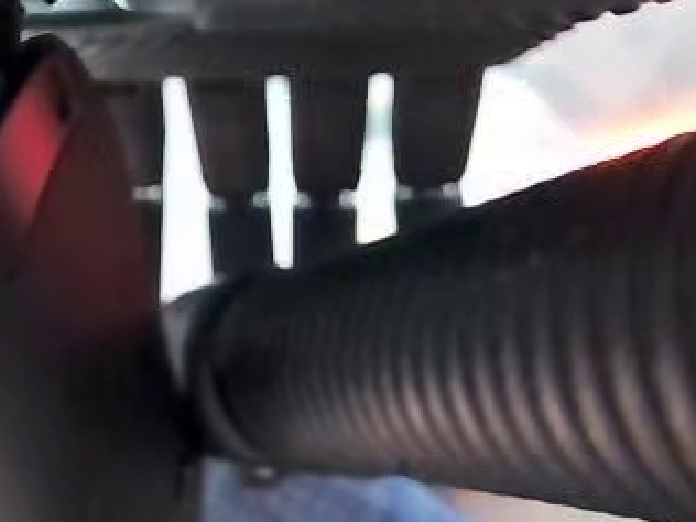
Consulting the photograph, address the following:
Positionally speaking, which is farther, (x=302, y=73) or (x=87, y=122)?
(x=302, y=73)

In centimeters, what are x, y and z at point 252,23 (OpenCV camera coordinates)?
(-0.9, -2.2, 6.2)

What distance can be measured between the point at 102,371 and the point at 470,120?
77mm

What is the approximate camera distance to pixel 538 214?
6.8cm

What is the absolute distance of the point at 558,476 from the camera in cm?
6.6

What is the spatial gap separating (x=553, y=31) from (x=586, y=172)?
0.054 ft

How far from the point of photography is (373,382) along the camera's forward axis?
2.94 inches

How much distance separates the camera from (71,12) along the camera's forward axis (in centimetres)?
6.9

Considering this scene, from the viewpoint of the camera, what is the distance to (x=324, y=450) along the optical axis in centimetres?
8.4

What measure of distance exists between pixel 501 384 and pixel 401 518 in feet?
0.437

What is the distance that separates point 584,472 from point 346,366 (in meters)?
0.026

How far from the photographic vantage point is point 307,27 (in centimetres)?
6.3

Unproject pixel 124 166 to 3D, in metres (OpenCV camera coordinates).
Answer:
(-0.025, -0.011, 0.072)

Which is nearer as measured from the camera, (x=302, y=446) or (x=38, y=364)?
(x=38, y=364)

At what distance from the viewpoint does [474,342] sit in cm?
6.7

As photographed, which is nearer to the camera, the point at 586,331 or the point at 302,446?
the point at 586,331

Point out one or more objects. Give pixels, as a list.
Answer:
- ribbed handle grip (578, 364)

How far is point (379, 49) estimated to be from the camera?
8.0 centimetres
